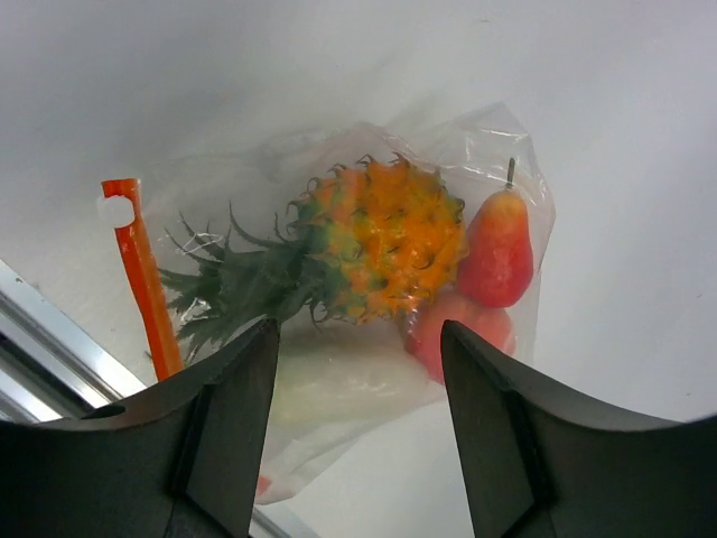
required lateral move for the red fruit at pixel [496, 271]: Right.
the red fruit at pixel [496, 271] along-axis offset from fingertips: 10.6 centimetres.
hand lateral shift for the bag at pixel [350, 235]: Left by 0.5 centimetres.
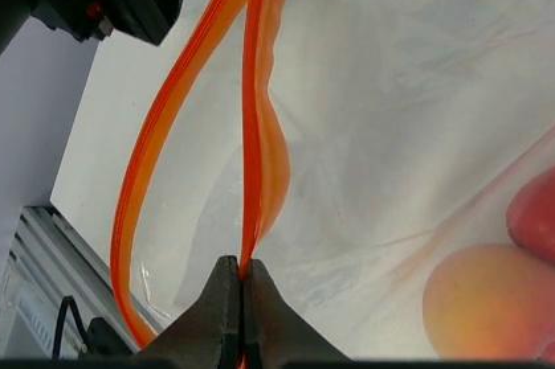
required lateral move for the bag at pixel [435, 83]: Right.
the bag along-axis offset from fingertips: 19.6 centimetres.
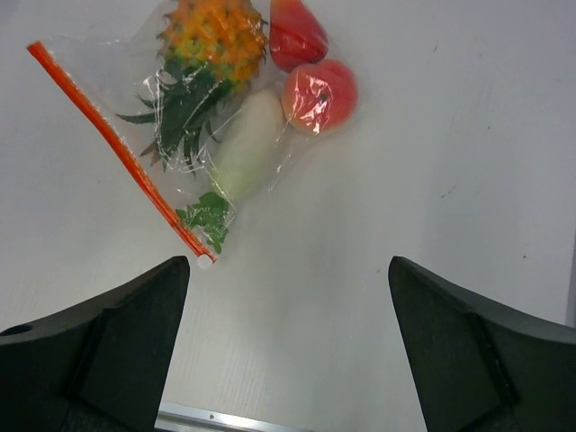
required lateral move for the red fruit at pixel [299, 40]: Right.
the pineapple along-axis offset from fingertips: 25.1 centimetres.
